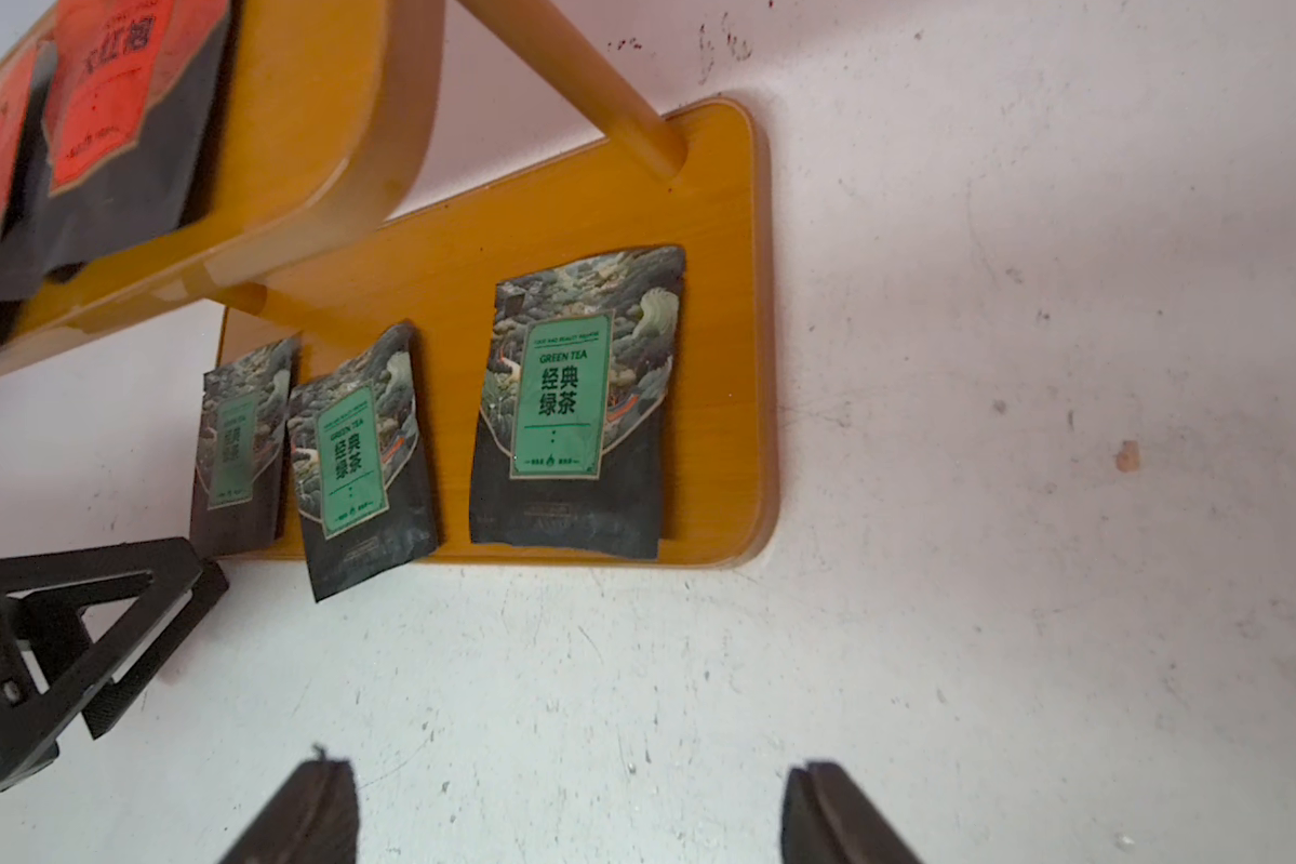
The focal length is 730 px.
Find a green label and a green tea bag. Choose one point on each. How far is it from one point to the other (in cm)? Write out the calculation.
Green label: pixel (562, 403), depth: about 23.3 cm
Green tea bag: pixel (360, 453), depth: about 28.4 cm
Gap across the image: about 8.2 cm
Depth gap = 28.4 - 23.3 = 5.1 cm
Straight-line distance = sqrt(gap across the image^2 + depth gap^2) = sqrt(8.2^2 + 5.1^2) = 9.7 cm
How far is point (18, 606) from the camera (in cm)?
30.2
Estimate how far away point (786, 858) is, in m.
0.095
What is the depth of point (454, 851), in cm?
23.7
